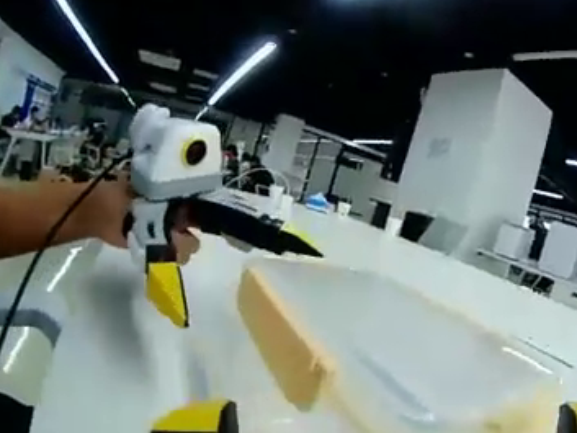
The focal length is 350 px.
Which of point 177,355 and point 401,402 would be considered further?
point 177,355

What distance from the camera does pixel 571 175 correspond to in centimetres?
383.3

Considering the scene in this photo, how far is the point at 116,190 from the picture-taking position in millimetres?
294

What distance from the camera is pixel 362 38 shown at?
3.47 m

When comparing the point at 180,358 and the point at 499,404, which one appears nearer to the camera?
the point at 499,404

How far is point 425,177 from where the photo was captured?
3301 millimetres

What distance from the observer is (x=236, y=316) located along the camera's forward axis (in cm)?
33.0

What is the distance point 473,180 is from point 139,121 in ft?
10.00

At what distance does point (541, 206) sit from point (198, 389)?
5.82m

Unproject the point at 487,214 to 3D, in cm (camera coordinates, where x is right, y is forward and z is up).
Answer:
(182.2, 280.9, 4.8)

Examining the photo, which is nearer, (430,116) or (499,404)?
(499,404)

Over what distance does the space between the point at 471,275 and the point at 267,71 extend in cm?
497.0

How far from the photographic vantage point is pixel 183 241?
0.32 metres

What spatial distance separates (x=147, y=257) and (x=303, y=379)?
0.493ft

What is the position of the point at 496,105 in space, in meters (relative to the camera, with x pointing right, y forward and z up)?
(1.829, 2.670, 1.108)

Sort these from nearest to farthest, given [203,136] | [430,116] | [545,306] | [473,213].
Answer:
[203,136] < [545,306] < [473,213] < [430,116]

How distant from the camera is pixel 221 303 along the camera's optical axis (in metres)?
0.35

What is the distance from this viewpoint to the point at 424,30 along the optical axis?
2841 millimetres

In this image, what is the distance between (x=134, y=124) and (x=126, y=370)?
19.0cm

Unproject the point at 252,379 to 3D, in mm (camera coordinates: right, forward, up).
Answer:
(-31, 225, -112)

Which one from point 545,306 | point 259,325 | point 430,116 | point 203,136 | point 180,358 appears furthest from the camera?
point 430,116

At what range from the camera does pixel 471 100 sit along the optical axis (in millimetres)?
2952

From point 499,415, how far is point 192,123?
28.9 cm
